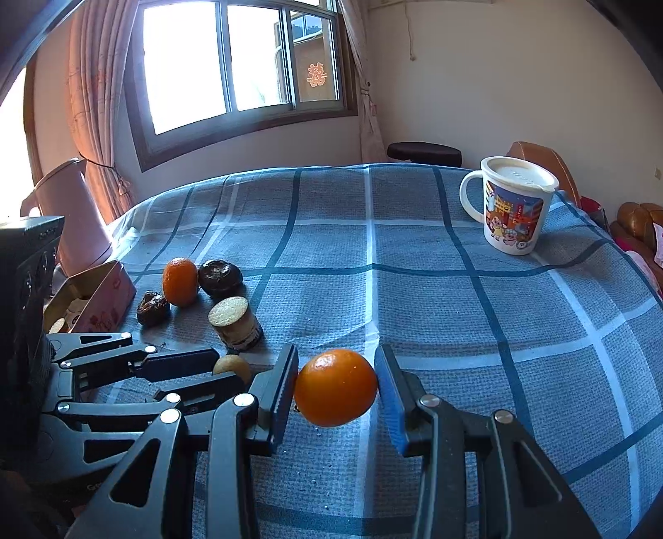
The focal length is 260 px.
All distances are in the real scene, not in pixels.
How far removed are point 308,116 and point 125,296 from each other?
178.7 centimetres

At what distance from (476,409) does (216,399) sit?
153 millimetres

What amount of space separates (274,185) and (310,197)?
65 mm

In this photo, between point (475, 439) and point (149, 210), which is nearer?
point (475, 439)

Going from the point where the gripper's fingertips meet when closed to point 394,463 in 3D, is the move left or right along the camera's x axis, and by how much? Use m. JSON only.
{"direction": "right", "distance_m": 0.031}

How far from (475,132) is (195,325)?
2.379m

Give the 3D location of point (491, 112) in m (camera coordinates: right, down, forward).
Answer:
(1.301, -1.431, 1.442)

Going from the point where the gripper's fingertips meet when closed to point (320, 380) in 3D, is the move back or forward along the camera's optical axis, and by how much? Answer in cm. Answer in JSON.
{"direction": "back", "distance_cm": 2.7}

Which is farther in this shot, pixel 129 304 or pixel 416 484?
pixel 129 304

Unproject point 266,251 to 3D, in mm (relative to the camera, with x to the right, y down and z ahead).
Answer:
(-78, -40, 286)

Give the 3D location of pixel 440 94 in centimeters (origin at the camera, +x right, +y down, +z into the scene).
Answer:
(92.5, -166.3, 160.4)

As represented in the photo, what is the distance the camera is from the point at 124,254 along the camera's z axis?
334 millimetres

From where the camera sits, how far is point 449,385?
0.143m

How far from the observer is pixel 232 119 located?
1157 millimetres

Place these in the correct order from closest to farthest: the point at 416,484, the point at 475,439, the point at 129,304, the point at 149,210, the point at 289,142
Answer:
the point at 475,439
the point at 416,484
the point at 129,304
the point at 149,210
the point at 289,142

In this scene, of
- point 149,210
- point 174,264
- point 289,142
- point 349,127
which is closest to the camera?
point 174,264

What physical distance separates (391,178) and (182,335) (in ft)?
1.045

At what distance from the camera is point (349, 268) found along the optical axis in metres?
0.245

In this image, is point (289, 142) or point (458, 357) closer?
point (458, 357)

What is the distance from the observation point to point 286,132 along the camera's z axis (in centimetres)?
144.6

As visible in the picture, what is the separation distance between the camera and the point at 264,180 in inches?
14.21

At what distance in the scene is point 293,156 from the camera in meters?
1.571

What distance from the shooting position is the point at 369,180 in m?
0.332

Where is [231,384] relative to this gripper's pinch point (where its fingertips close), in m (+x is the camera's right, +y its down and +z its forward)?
(-0.060, 0.020, 0.001)

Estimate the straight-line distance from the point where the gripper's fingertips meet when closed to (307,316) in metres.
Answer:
0.076

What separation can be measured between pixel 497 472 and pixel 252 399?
0.080m

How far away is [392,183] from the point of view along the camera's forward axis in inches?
12.87
